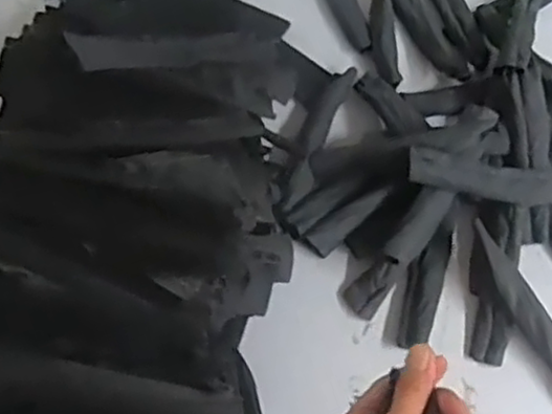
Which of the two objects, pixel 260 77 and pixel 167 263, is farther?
pixel 260 77

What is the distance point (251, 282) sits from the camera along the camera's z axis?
0.57m

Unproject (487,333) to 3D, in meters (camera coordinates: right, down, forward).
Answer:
(0.204, 0.122, 0.693)

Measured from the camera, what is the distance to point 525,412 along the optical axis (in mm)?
670

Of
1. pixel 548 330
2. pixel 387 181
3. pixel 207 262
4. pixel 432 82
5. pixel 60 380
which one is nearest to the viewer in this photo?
pixel 60 380

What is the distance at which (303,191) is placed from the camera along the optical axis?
2.481 feet

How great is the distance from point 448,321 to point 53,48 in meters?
0.44

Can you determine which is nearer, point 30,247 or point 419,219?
point 30,247

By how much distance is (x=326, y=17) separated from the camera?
0.87 metres

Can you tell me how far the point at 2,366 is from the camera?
487 mm

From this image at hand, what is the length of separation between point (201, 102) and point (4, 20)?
38.0 cm

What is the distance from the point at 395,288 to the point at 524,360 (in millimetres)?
140

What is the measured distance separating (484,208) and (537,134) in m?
0.10

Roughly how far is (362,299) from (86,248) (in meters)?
0.29

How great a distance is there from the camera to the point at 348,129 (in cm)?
79.9

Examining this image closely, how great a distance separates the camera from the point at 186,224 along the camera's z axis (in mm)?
547

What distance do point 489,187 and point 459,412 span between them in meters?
0.30

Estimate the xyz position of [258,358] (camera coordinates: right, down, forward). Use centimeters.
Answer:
(-1.6, 14.2, 69.6)

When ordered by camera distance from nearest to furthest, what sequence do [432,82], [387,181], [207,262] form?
[207,262] → [387,181] → [432,82]

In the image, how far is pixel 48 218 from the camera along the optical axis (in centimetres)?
52.0

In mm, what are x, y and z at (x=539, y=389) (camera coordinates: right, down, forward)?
(250, 173, 677)

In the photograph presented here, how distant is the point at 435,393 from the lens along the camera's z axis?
46.3 cm

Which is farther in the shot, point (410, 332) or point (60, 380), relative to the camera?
point (410, 332)
